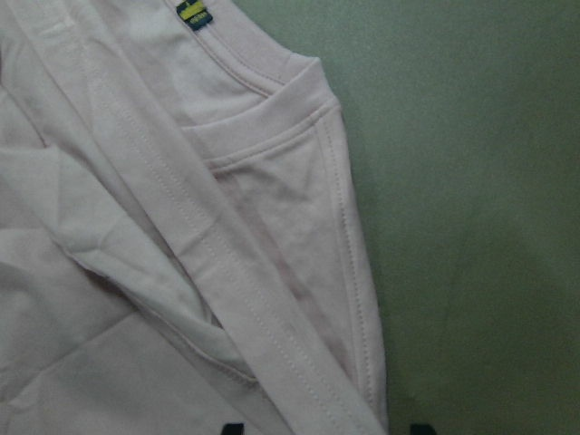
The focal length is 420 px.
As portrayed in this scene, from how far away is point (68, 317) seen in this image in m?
0.187

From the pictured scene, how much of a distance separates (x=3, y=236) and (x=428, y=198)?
0.194 m

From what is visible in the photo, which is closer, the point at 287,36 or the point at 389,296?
the point at 389,296

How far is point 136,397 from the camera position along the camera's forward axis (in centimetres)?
17.8

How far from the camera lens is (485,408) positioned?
157 mm

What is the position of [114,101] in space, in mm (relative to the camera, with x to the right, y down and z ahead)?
(-82, -53, 196)

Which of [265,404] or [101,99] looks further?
[101,99]

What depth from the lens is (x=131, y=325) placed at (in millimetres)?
182

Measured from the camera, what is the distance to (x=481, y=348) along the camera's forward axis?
159 mm

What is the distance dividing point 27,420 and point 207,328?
0.306 feet

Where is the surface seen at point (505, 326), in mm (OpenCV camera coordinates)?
(81, 42, 159)

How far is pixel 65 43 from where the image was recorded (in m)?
0.206

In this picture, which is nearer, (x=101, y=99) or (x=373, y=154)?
(x=373, y=154)

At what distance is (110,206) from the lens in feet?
0.615

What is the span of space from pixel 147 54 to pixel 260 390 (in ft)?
0.522

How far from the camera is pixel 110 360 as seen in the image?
18.2 centimetres

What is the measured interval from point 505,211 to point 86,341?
0.603ft

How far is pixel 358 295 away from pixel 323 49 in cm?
10.8

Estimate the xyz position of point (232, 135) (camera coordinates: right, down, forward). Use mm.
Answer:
(-26, -36, 185)

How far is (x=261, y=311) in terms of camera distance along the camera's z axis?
0.569 ft

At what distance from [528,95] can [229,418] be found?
17.8cm
